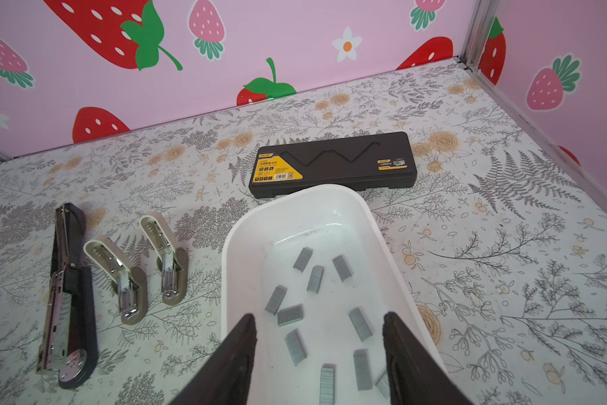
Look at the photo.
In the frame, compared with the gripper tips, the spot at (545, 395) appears lower.
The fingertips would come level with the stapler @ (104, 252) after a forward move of 165 mm.
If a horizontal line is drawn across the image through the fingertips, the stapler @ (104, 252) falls above it.
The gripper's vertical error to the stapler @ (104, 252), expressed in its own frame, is 98 mm down.
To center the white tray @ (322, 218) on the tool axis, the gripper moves 6 mm to the right and 69 mm down.
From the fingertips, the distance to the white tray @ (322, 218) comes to 204 mm.
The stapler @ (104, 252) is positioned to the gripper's left.
